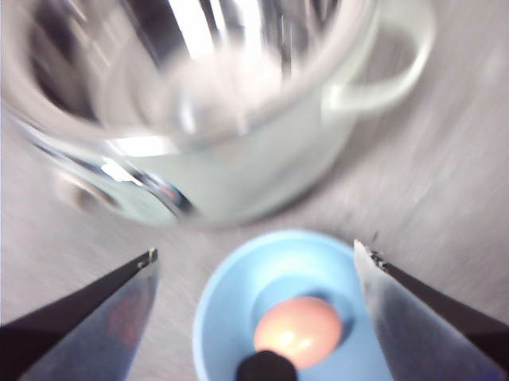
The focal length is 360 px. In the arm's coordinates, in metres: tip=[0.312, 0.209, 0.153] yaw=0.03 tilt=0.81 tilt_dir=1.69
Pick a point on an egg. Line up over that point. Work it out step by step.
Egg: at (298, 327)
Spot straight below the gripper: (276, 302)
Gap right in the image ≈ 0.014 m
Gap up in the image ≈ -0.015 m
Image right, in the arm's axes = (cos(yaw), sin(yaw)) = (cos(0.03), sin(0.03)) = (1.000, 0.030)
Image up, in the arm's axes = (-sin(yaw), cos(yaw)) = (-0.030, 1.000)
Move = gap right · image right + gap up · image up = 0.014 · (1.000, 0.030) + (-0.015) · (-0.030, 1.000) = (0.014, -0.015) m
New position = tip + move = (0.312, 0.209) + (0.014, -0.015) = (0.326, 0.194) m
Distance to move = √(0.014² + (-0.015)²) = 0.021 m
Lined up to begin with (within 0.02 m)? 0.021 ≥ 0.02, so no
